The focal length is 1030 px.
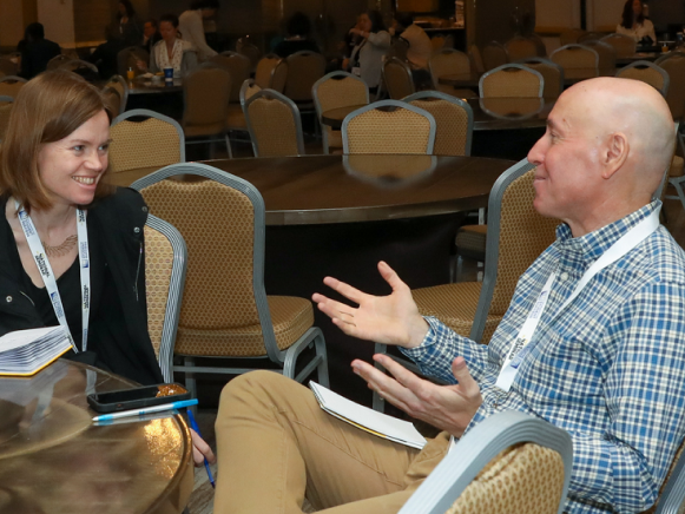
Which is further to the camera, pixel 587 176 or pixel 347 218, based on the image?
pixel 347 218

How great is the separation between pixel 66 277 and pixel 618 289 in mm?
1201

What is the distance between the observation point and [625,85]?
162 centimetres

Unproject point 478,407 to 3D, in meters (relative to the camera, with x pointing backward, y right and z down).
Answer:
(-1.53, 0.20, 0.22)

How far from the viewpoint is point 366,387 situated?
3354 millimetres

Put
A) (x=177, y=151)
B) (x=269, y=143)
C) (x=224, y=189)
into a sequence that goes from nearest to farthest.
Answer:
(x=224, y=189) → (x=177, y=151) → (x=269, y=143)

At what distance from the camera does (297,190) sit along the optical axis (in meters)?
3.34

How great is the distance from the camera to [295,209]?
9.71 ft

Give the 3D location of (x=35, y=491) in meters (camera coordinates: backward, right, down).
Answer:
(-1.26, -0.38, 0.29)

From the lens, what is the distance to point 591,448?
1.37 m

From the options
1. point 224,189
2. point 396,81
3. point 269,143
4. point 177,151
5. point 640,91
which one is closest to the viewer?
point 640,91

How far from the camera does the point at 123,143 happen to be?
4.46 metres

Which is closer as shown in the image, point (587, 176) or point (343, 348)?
point (587, 176)

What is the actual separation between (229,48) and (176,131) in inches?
482

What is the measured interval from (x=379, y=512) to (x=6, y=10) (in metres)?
15.8

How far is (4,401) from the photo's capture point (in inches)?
62.8

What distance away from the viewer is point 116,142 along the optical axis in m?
4.43

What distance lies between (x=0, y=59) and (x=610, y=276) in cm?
972

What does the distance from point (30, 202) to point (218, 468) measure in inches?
32.7

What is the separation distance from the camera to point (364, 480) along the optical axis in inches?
68.9

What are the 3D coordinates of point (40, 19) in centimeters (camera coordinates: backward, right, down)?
(-1589, -469, -369)

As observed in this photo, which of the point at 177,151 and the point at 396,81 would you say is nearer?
the point at 177,151

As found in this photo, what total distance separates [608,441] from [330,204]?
5.64 feet
